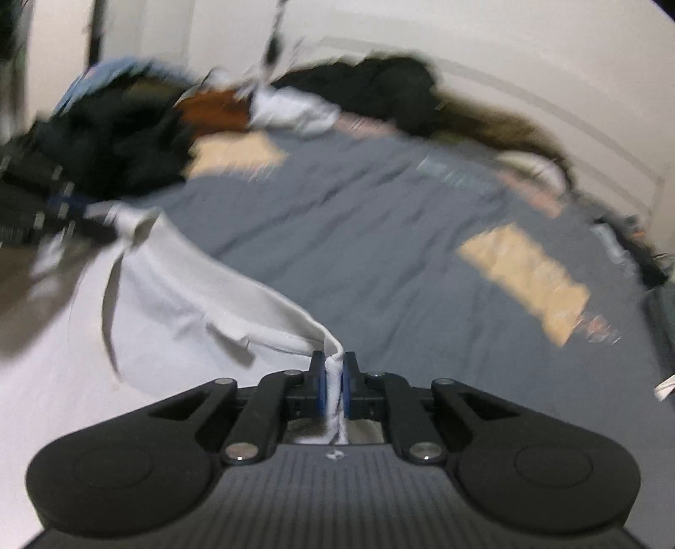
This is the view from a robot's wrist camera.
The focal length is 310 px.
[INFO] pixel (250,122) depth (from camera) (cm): 60
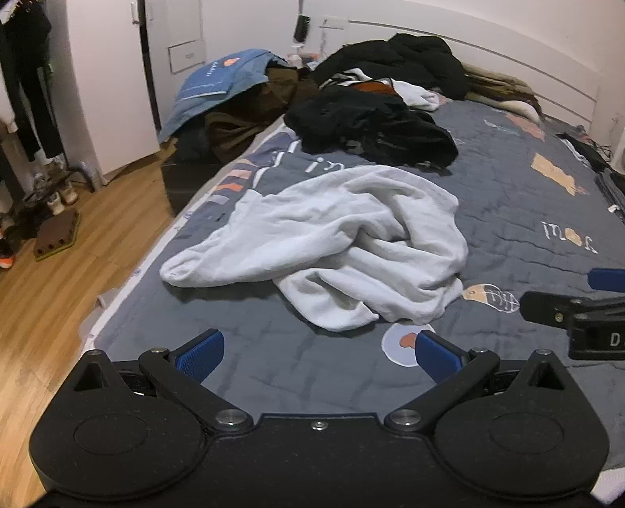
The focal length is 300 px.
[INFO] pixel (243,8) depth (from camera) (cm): 156
